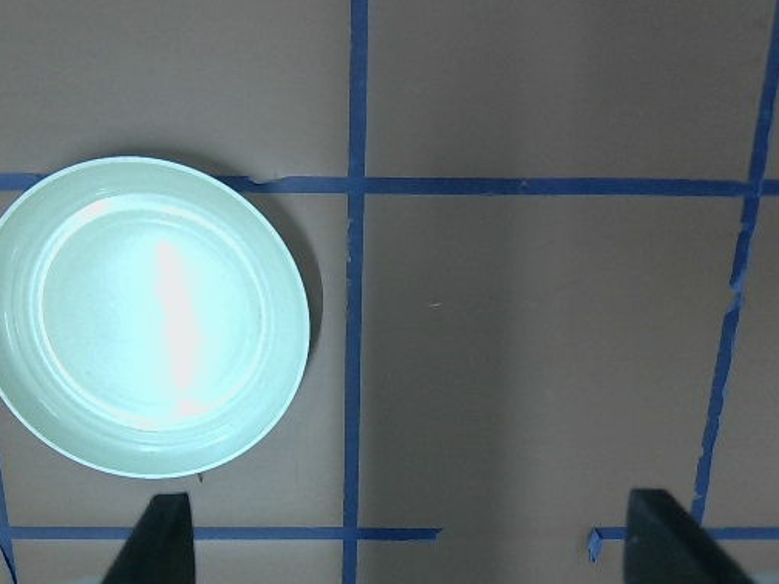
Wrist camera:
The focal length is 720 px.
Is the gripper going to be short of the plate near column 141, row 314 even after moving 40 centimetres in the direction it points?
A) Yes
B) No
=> B
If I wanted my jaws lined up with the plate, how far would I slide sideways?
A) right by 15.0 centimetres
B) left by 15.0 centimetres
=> B
